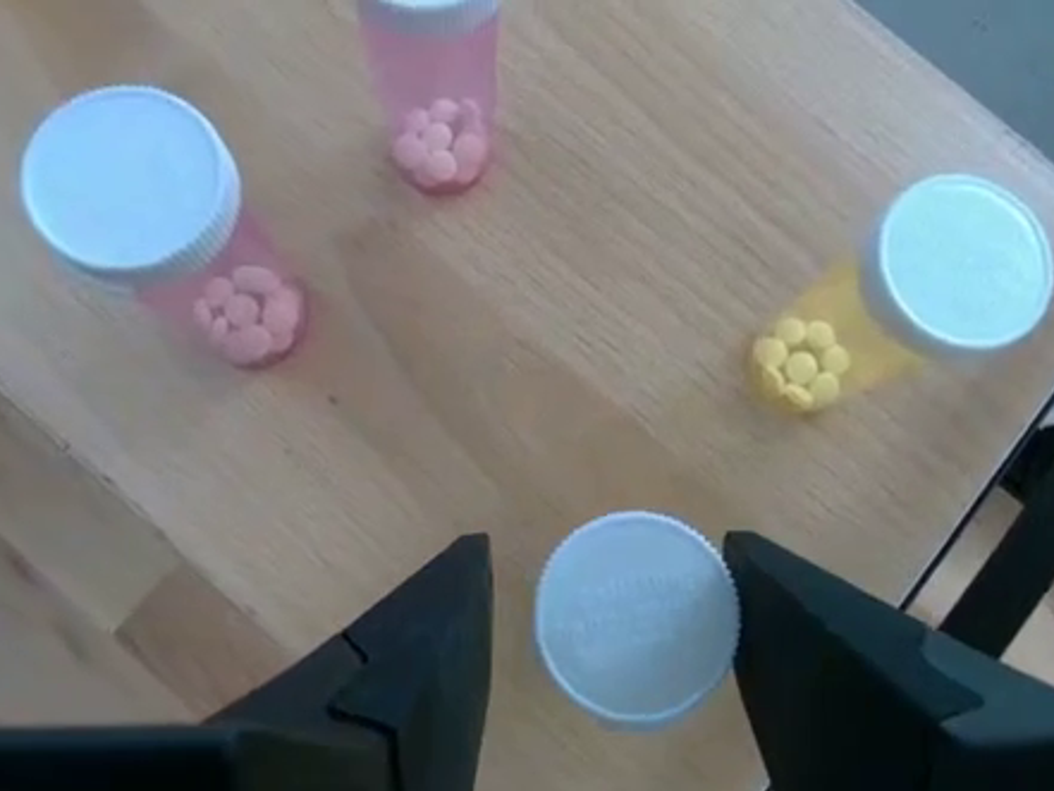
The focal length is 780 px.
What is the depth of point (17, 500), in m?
0.291
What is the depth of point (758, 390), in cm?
16.8
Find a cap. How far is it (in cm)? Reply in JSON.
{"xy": [634, 593], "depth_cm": 9.4}
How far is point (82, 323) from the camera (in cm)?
15.8
